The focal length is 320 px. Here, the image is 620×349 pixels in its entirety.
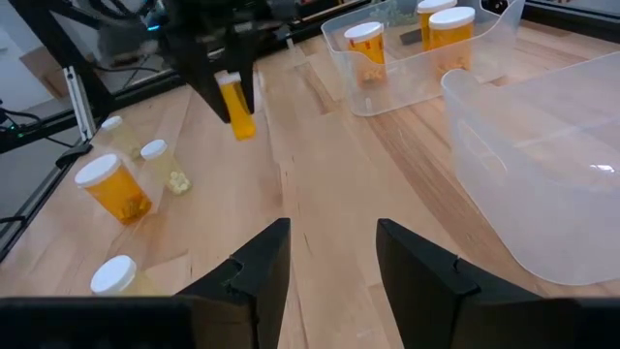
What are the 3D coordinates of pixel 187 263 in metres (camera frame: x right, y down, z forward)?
(-0.104, 0.075, 0.271)

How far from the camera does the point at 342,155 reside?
322 mm

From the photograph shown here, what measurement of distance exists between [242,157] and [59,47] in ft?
1.583

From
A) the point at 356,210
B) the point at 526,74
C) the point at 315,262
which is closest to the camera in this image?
the point at 315,262

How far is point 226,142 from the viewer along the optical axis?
42.0cm

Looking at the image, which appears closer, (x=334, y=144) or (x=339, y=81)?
(x=334, y=144)

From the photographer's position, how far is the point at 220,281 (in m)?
0.062

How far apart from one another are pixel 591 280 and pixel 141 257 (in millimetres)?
336

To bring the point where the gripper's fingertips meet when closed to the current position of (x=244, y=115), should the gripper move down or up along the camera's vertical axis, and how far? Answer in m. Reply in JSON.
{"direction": "up", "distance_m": 0.078}

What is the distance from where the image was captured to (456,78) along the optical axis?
0.226 m

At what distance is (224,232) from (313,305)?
0.389ft

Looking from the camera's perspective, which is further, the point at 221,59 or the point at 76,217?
the point at 76,217

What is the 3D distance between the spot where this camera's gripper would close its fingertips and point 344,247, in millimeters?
132

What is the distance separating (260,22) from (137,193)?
0.222 metres

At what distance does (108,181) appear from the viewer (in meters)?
0.309

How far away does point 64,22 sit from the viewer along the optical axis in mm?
566

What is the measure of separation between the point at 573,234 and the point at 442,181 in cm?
11.2

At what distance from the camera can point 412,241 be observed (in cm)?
8.5

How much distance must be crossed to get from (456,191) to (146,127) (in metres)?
0.508

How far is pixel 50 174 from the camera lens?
20.26 inches

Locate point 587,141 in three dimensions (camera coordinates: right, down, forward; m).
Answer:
(0.217, -0.027, 0.241)

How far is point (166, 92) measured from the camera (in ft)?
2.195

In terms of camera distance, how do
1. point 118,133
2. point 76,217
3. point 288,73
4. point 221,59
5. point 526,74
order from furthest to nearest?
point 288,73 > point 118,133 > point 76,217 > point 526,74 > point 221,59

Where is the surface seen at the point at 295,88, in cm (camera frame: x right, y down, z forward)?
(-1.8, -13.6, 48.6)

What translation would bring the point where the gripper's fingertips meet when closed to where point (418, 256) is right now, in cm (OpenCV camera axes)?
(1.6, 0.1, -3.3)

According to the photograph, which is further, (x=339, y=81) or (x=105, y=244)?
(x=339, y=81)

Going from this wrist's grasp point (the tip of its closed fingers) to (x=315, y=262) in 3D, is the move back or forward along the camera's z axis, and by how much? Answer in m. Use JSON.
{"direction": "forward", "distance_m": 0.124}
